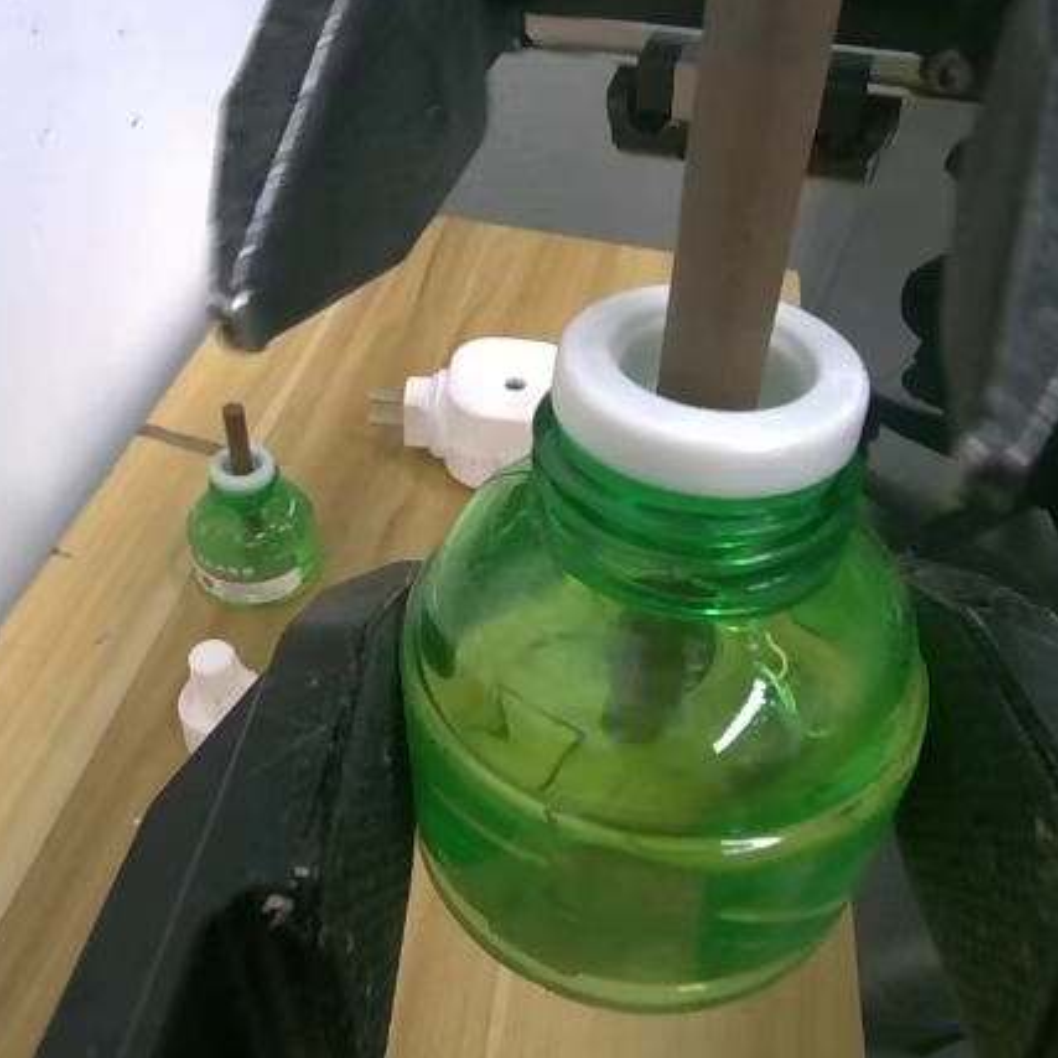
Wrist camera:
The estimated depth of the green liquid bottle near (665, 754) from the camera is 2.7 inches.
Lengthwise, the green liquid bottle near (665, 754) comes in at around 2.3 inches.
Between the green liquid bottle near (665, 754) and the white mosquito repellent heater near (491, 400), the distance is 11.8 inches.
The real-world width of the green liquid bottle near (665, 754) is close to 1.6 inches.
